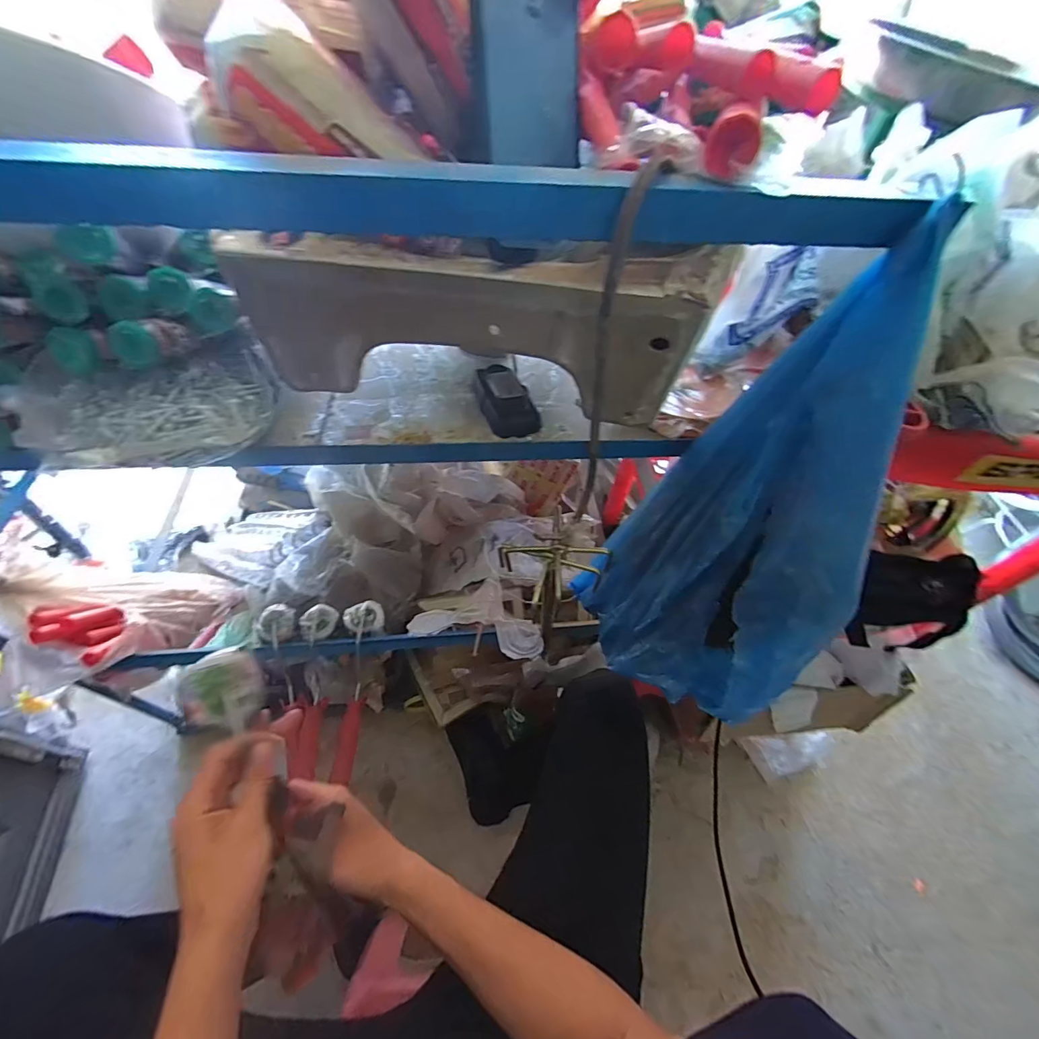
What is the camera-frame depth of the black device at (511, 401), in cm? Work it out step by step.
Edge pixels: (488, 365), (525, 438)
Physical size across the line of sight ~ 8.4 cm
Size in pixels = sqrt((525 - 488)**2 + (438 - 365)**2) = 82 px
Focal length ~ 450 px
Distance = focal length * physical size / size in pixels = 450 * 8.4 / 82 = 46.1 cm
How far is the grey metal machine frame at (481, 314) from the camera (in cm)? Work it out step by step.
Edge pixels: (215, 250), (738, 267)
Physical size across the line of sight ~ 41.6 cm
Size in pixels = sqrt((738 - 215)**2 + (267 - 250)**2) = 523 px
Distance = focal length * physical size / size in pixels = 450 * 41.6 / 523 = 35.8 cm
